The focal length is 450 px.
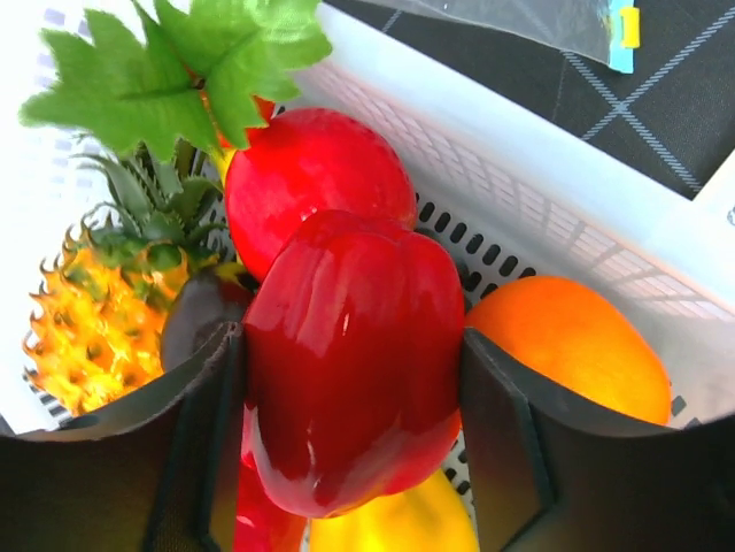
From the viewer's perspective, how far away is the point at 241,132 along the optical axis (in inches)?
5.04

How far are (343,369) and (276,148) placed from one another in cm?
9.6

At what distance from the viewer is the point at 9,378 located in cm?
25.7

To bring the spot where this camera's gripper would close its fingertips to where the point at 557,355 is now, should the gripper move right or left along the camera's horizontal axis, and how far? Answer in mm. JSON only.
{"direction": "right", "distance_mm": 59}

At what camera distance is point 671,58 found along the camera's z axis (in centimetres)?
17.3

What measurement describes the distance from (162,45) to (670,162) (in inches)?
7.23

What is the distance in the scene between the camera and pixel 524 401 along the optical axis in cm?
8.3

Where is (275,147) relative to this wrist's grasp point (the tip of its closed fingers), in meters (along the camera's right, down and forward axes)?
(-0.032, -0.067, 0.018)

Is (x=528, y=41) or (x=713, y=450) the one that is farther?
(x=528, y=41)

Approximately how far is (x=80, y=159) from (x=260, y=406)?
0.218 meters

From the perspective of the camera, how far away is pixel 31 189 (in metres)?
0.249

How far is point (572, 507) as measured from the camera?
0.212 ft

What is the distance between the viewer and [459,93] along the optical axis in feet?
0.363

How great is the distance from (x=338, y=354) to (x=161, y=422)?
0.045 m

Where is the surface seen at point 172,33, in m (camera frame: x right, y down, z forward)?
(-0.051, -0.063, 0.115)

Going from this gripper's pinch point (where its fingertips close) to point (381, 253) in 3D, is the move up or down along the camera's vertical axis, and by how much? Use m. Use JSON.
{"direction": "up", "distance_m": 0.024}

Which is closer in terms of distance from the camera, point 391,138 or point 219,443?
point 219,443

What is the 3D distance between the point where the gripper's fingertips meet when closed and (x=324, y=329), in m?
0.042

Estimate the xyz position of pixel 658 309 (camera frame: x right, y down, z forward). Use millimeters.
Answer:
(89, 10, 138)

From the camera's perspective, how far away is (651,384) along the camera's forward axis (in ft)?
0.418

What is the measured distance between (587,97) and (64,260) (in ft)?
0.817

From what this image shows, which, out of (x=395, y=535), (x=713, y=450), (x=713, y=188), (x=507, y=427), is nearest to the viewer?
(x=713, y=450)

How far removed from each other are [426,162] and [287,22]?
0.276 ft

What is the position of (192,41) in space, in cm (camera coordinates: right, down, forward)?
(-4.6, -6.1, 11.6)

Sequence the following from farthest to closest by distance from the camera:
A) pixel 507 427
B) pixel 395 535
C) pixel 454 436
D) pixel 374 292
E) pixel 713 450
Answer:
pixel 395 535 > pixel 454 436 > pixel 374 292 > pixel 507 427 > pixel 713 450

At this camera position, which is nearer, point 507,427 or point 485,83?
point 507,427

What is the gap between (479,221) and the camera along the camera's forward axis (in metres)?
0.206
